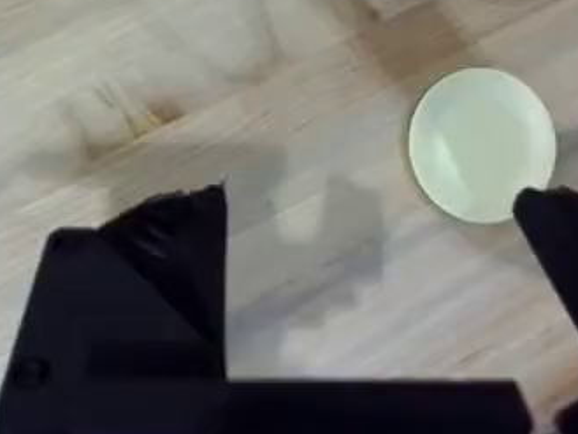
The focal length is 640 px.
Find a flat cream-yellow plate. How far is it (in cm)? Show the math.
Pixel: (478, 144)
Edge pixels: (425, 195), (535, 91)
Size in the image = √((535 - 425)² + (195 - 91)²) = 151 px
True size ≈ 11.7 cm
Depth = focal length · true size / size in the image = 640 · 11.7 / 151 = 49.6 cm
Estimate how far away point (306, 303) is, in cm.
45.5
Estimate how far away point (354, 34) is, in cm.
47.5
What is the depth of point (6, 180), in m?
0.435
